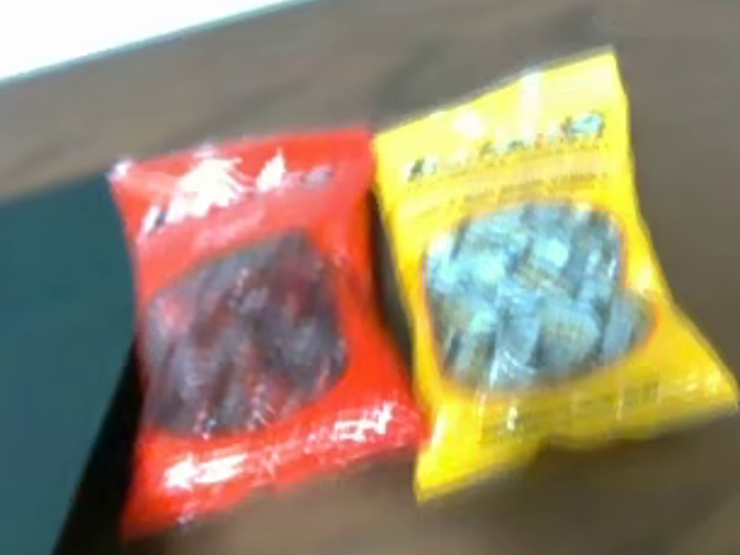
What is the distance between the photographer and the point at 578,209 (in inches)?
12.02

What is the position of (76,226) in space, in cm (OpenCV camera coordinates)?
(-13.6, -2.3, 39.3)

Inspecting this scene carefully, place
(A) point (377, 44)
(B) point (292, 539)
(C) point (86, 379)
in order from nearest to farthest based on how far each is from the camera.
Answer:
(B) point (292, 539) → (C) point (86, 379) → (A) point (377, 44)

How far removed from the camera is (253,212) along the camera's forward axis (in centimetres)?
33.9

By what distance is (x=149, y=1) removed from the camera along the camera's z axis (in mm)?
447

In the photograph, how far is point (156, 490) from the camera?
0.283 metres

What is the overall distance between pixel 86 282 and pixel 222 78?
132 millimetres

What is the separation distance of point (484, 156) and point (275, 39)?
16.2 cm

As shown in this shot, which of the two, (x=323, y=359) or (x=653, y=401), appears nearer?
(x=653, y=401)

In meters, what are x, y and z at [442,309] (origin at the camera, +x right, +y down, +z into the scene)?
(0.028, 0.012, 0.293)

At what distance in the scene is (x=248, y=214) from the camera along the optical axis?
0.340m

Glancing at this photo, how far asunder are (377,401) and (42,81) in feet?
0.987

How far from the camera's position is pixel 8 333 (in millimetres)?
366

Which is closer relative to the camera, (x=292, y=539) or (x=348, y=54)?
(x=292, y=539)

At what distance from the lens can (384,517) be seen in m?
0.279

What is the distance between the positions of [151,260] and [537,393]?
172 millimetres

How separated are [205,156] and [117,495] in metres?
0.155

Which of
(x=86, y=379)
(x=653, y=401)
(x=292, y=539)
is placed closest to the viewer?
(x=653, y=401)

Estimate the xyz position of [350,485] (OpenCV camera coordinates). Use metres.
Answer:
(-0.006, 0.077, 0.289)

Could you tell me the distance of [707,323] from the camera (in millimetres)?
290

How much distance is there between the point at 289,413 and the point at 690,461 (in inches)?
5.61

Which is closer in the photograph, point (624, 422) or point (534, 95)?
point (624, 422)

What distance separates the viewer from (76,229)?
0.393m
